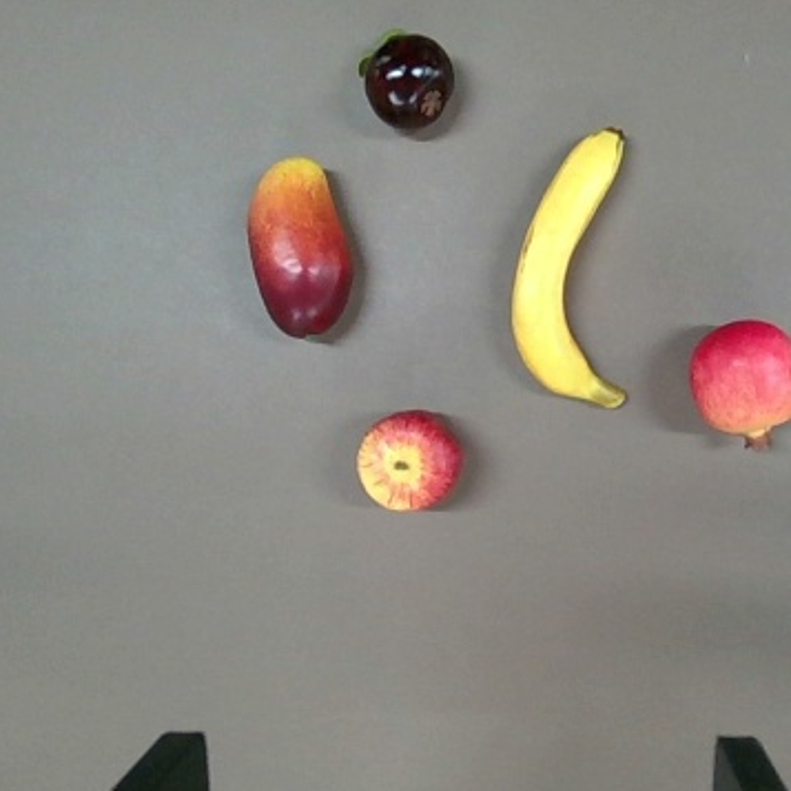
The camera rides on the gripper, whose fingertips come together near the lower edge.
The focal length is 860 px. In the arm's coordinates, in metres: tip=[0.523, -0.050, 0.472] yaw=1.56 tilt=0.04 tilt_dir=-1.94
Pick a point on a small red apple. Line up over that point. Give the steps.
Small red apple: pixel (408, 461)
Going straight down, the gripper lands at: (525, 492)
Error right in the image ≈ -0.076 m
Error up in the image ≈ 0.029 m
Image right, in the arm's axes = (cos(yaw), sin(yaw)) = (cos(1.56), sin(1.56)) = (0.011, 1.000)
Image up, in the arm's axes = (-sin(yaw), cos(yaw)) = (-1.000, 0.011)
Move = error right × image right + error up × image up = -0.076 × (0.011, 1.000) + 0.029 × (-1.000, 0.011) = (-0.030, -0.076) m
Goal = tip + move = (0.523, -0.050) + (-0.030, -0.076) = (0.493, -0.126) m
Distance to move = √((-0.030)² + (-0.076)²) = 0.082 m
Lined up before the move (within 0.02 m)? 0.082 ≥ 0.02, so no
